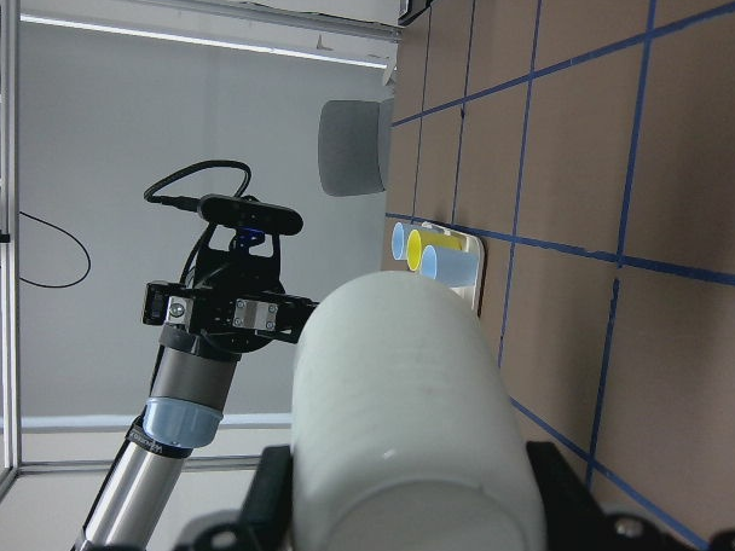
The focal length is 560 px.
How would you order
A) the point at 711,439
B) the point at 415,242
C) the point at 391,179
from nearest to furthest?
the point at 711,439 < the point at 415,242 < the point at 391,179

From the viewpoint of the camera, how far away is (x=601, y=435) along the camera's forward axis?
0.641m

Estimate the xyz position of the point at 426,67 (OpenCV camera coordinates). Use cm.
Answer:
(13.0, -46.1, 123.7)

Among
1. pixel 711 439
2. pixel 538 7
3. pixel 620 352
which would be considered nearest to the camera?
pixel 711 439

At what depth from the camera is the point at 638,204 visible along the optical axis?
1.944 feet

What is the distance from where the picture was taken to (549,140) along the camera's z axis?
29.88 inches

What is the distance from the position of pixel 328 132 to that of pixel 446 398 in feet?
6.637

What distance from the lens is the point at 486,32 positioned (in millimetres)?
948

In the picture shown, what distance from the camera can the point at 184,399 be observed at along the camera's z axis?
489 mm

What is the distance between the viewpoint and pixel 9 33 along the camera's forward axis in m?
1.216

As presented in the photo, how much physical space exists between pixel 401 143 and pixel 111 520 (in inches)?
42.66

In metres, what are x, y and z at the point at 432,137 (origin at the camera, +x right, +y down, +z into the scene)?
(0.138, -0.296, 1.197)

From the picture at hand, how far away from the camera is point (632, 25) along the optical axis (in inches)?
23.85

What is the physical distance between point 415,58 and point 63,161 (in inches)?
57.96

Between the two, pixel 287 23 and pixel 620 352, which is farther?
pixel 287 23

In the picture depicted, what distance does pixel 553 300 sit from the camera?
0.744m

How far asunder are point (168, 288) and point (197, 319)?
0.036 m

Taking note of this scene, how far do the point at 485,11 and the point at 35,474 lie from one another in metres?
1.479

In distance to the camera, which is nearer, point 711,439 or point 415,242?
point 711,439

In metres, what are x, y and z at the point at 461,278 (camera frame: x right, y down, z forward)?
(0.155, 0.005, 0.932)

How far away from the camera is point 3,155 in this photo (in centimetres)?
126.3

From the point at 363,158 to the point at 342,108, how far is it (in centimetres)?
20.1

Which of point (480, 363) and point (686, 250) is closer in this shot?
point (480, 363)
